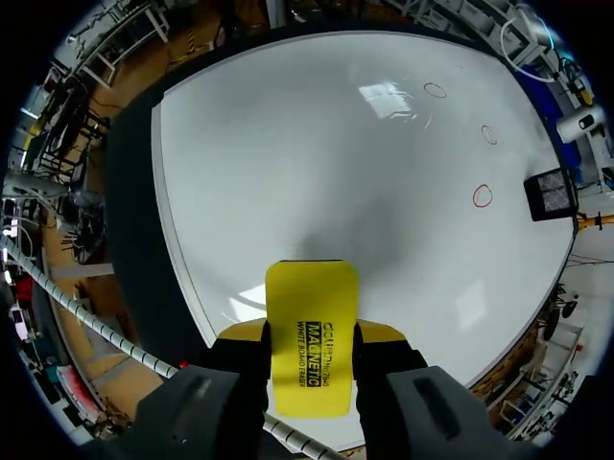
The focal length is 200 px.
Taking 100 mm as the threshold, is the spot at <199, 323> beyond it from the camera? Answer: Yes.
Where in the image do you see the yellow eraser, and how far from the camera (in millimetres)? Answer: <312, 296>, 95 mm
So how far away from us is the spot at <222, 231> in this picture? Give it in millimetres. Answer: 177 mm.
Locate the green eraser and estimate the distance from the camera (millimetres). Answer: The camera can't see the green eraser from here.
